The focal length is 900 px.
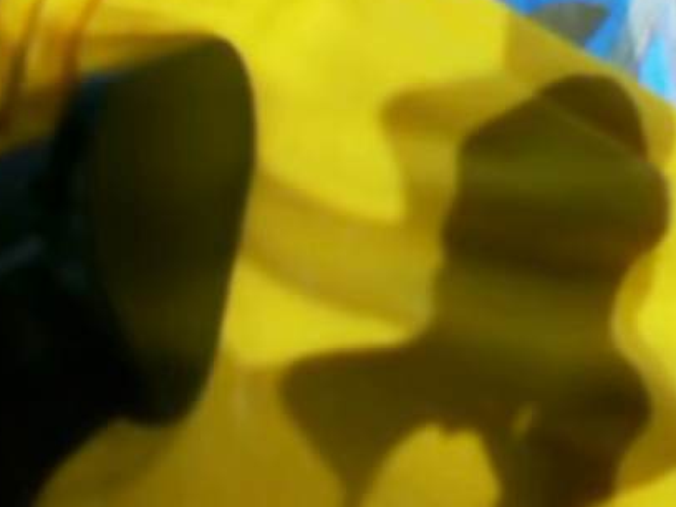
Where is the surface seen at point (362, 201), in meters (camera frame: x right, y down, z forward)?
(0.003, -0.007, 0.114)

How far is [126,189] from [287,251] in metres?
0.032

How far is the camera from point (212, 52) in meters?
0.097

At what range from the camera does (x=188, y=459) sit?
11.1 centimetres

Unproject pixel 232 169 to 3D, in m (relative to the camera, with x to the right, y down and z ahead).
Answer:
(-0.011, -0.009, 0.103)

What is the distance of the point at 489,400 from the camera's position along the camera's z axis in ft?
0.404

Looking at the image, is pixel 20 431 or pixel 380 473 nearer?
pixel 20 431

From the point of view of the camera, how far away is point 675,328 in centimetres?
13.0

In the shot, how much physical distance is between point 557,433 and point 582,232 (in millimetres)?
29

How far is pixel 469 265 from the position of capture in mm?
119

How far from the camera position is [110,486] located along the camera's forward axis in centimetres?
10.9

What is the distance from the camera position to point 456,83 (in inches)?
4.46

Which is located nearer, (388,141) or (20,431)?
(20,431)

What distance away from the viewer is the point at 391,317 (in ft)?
0.385

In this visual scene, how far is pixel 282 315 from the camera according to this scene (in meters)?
0.113

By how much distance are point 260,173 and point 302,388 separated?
2.7 centimetres

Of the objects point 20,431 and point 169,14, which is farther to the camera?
point 169,14

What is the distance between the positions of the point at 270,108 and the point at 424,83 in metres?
0.019

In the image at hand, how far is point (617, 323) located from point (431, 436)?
0.102ft

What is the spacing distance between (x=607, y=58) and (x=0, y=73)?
87 mm

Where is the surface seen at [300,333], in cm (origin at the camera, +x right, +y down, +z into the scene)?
(-0.4, 0.9, 11.4)
